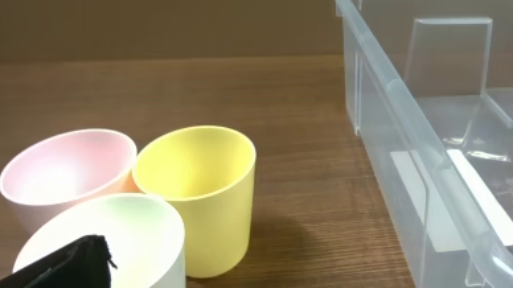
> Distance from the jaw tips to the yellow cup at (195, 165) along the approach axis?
~0.191 m
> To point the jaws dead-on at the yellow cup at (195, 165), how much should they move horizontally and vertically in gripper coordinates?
left by 0.090 m, down by 0.105 m
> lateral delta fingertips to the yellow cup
left by 0.090 m
